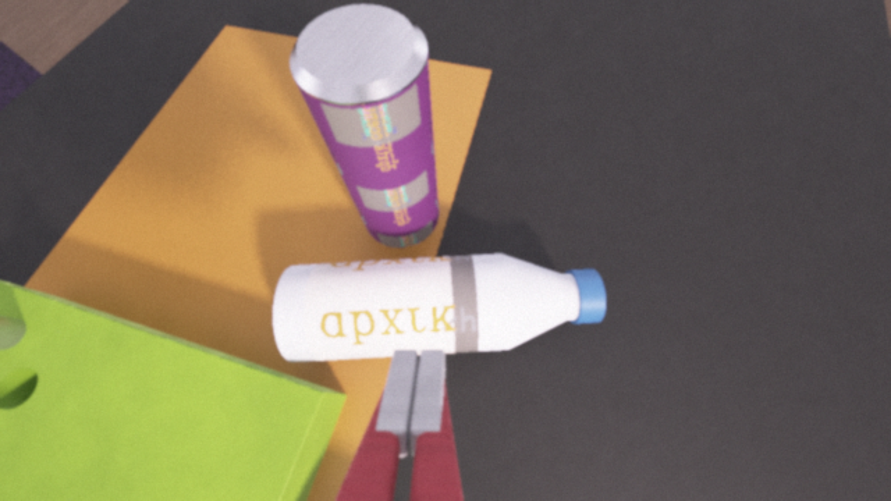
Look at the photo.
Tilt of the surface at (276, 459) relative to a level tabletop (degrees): 0°
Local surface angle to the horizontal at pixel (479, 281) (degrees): 7°
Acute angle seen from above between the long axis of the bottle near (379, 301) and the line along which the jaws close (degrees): 4°
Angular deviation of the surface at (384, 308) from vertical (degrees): 74°
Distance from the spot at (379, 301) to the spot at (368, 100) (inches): 4 inches
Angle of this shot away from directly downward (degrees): 24°
